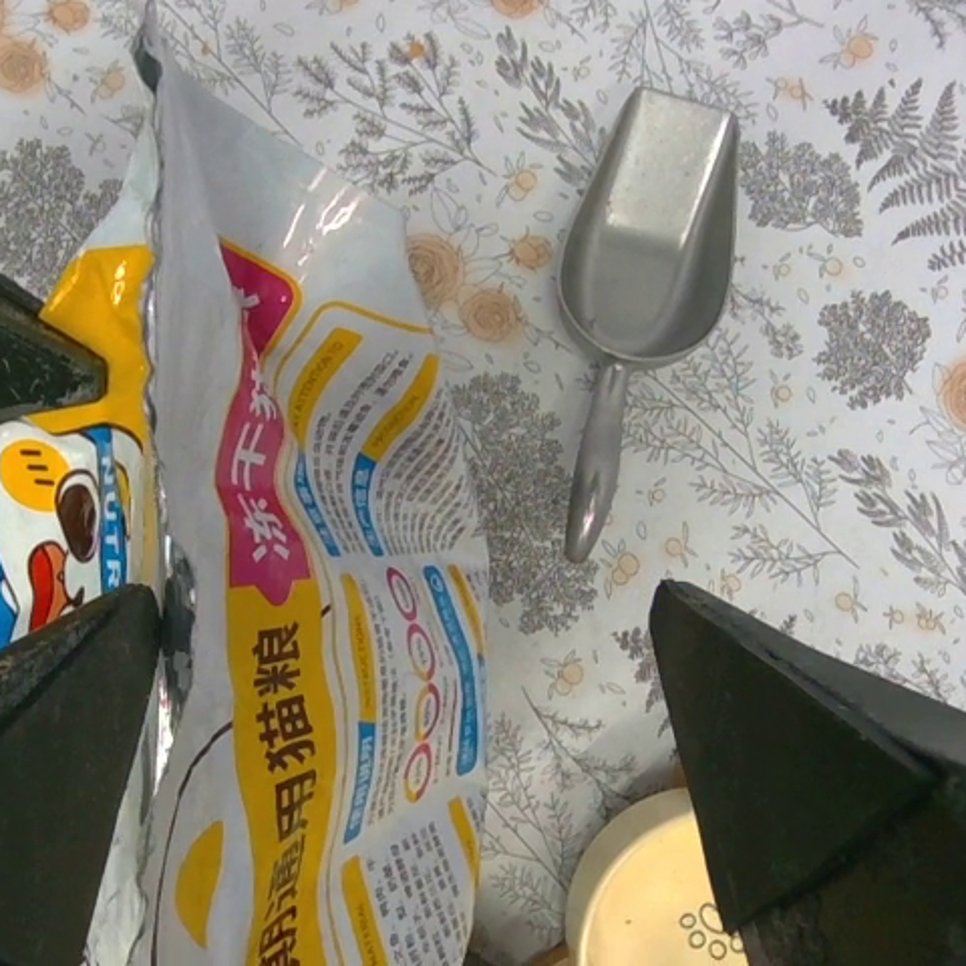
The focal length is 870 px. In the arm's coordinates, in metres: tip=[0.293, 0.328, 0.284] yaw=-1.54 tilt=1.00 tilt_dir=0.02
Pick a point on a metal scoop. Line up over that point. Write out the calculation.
Metal scoop: at (647, 256)
Where the gripper would land: (407, 601)
Offset right in the image ≈ 0.122 m
Offset up in the image ≈ 0.173 m
Image right, in the arm's axes = (cos(yaw), sin(yaw)) = (cos(-1.54), sin(-1.54)) = (0.031, -1.000)
Image up, in the arm's axes = (-sin(yaw), cos(yaw)) = (1.000, 0.031)
Move = offset right × image right + offset up × image up = 0.122 × (0.031, -1.000) + 0.173 × (1.000, 0.031) = (0.177, -0.117) m
New position = tip + move = (0.293, 0.328) + (0.177, -0.117) = (0.470, 0.211) m
Length of the move = √(0.177² + (-0.117)²) = 0.212 m
Lined up already (within 0.02 m)? 0.212 ≥ 0.02, so no
